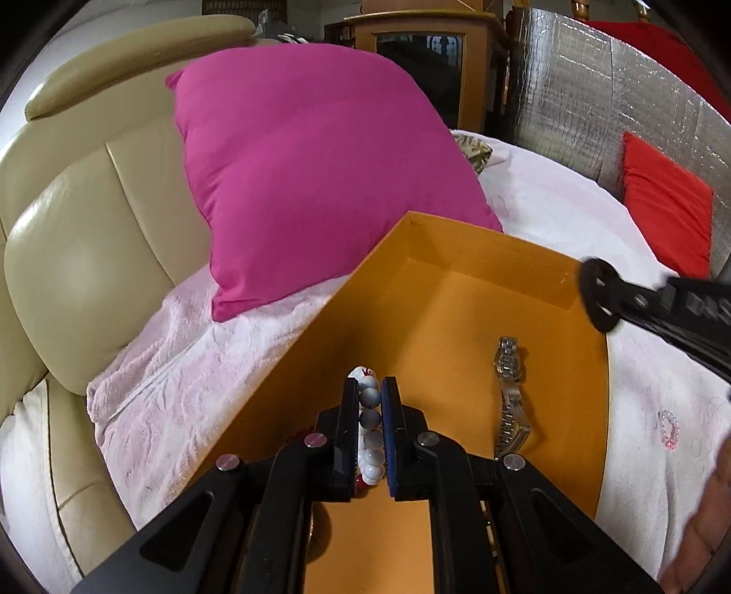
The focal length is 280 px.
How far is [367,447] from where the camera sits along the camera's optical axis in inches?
4.51

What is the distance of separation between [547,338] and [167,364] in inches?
14.45

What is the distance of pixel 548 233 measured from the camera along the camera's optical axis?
1.295ft

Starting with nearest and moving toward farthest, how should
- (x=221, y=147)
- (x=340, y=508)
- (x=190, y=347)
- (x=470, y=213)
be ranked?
(x=340, y=508) → (x=221, y=147) → (x=190, y=347) → (x=470, y=213)

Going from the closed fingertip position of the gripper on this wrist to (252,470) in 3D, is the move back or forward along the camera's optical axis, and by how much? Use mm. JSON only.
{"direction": "back", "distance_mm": 66}

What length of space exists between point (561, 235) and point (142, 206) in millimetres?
614

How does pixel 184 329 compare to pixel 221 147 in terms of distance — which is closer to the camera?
pixel 221 147

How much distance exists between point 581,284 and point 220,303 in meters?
0.29

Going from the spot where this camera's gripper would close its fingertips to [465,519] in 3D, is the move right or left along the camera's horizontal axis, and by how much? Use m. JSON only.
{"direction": "right", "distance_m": 0.021}

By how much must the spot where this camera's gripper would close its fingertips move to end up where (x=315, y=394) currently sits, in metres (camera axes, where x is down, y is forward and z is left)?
(0.025, 0.070, 0.036)

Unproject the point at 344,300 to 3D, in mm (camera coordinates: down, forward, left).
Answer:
(-10, 205, 15)

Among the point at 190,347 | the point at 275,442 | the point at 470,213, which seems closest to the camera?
the point at 275,442

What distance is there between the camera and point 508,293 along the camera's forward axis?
0.864ft

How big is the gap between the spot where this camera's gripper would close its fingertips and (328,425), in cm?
4.5

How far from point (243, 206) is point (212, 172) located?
5.3 centimetres

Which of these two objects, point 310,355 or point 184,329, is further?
point 184,329

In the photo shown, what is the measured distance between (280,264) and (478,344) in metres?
0.18

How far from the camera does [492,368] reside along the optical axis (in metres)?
0.20

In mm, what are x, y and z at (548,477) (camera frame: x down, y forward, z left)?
(113, 139, -127)

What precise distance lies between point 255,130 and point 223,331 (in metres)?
0.20

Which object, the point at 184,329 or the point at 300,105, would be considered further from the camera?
the point at 184,329

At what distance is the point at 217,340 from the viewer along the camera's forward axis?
24.6 cm

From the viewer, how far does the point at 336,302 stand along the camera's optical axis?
195mm

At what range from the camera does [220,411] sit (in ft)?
0.64

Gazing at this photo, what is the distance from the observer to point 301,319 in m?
0.26

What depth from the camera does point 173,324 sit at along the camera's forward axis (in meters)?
0.24

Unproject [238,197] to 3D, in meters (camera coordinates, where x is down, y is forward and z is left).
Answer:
(-0.100, 0.209, 0.109)
